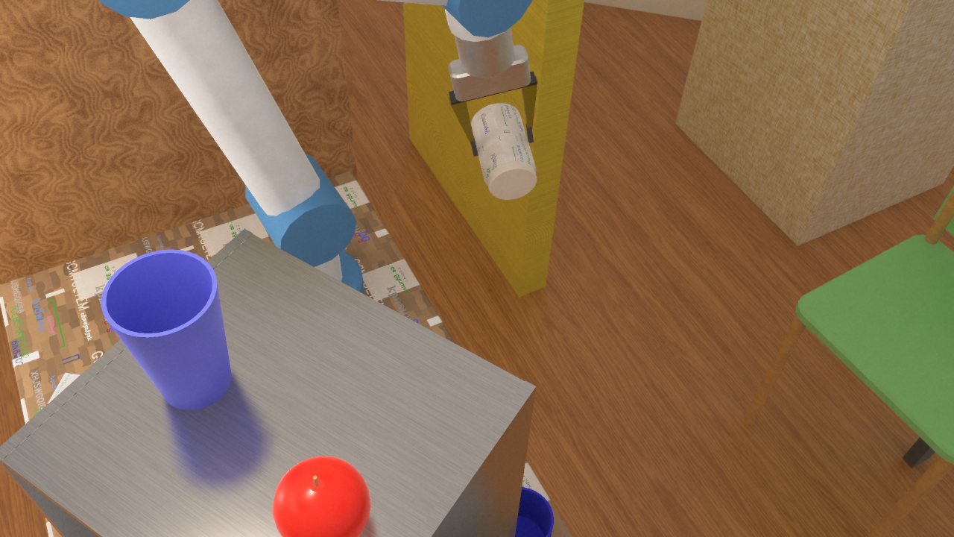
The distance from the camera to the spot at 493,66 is 108 centimeters.
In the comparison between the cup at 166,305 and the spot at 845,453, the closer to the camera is the cup at 166,305.
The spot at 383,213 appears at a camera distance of 256 centimeters.
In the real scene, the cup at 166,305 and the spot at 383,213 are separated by 196 centimeters, point to point.
